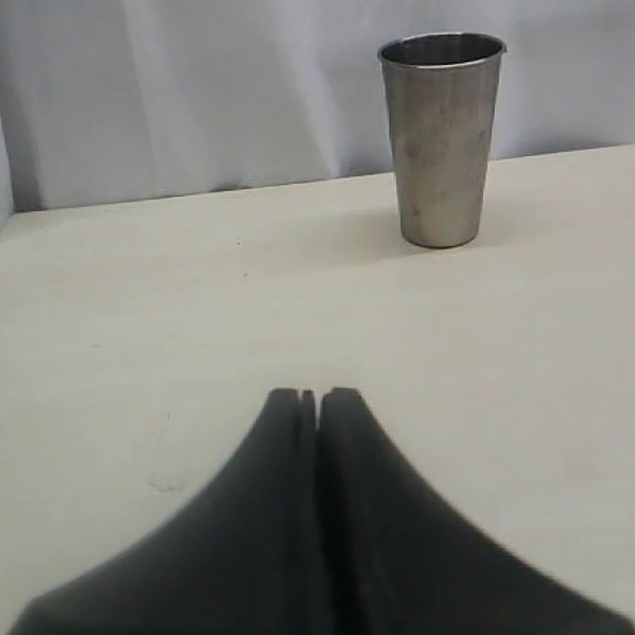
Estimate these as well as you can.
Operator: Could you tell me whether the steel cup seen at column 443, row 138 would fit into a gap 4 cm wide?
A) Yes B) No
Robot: B
